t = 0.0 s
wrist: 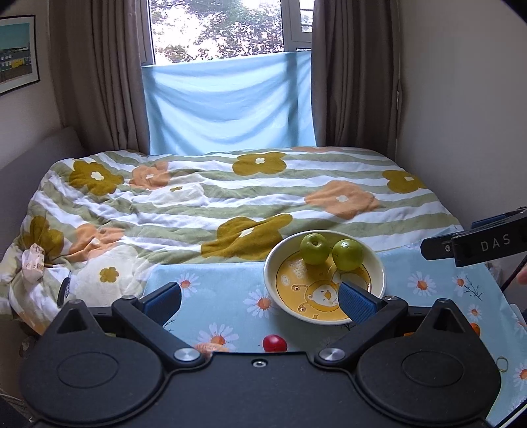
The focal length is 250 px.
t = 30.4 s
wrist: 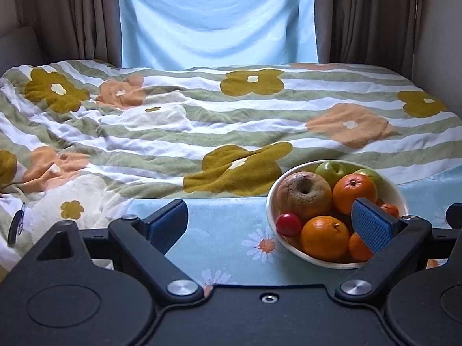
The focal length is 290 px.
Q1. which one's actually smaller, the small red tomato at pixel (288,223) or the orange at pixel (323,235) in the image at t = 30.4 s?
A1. the small red tomato

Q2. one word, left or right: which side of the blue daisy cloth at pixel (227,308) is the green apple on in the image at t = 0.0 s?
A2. right

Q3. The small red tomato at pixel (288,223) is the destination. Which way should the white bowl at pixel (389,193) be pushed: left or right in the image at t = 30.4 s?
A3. left

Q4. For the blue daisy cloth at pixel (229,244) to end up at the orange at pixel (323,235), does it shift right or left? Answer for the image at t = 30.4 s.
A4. right

